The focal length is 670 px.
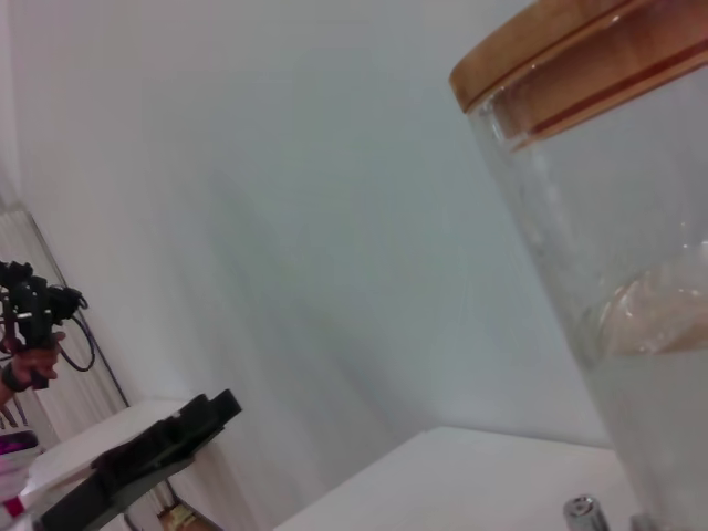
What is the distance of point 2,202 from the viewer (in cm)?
311.4

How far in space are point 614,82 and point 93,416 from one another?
10.600 feet

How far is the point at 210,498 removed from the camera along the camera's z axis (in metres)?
2.157

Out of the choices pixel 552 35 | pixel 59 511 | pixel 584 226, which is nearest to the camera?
pixel 552 35

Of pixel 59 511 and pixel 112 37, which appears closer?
pixel 59 511

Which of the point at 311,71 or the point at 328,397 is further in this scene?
the point at 328,397

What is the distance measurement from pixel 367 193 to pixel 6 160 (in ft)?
7.901

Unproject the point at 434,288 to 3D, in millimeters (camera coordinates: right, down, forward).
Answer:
(78, 22, 718)

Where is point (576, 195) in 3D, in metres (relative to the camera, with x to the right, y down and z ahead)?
(0.088, -0.030, 0.275)

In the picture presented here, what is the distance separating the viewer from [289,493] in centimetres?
144.5

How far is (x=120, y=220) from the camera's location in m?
1.649

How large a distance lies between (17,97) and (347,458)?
5.218ft

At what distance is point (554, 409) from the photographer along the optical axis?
2.110ft

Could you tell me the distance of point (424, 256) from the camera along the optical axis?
70.8 cm

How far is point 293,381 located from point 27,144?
153.0 centimetres

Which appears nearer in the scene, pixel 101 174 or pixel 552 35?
pixel 552 35

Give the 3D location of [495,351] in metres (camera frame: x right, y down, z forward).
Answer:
(0.135, 0.085, 0.678)

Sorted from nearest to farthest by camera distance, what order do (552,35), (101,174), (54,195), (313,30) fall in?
(552,35)
(313,30)
(101,174)
(54,195)

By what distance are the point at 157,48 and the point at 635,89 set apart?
3.248 ft

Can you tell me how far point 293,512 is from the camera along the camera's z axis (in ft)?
4.806

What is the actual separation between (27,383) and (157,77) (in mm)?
587

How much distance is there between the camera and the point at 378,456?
99.9cm

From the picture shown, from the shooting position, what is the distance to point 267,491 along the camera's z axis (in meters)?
1.579
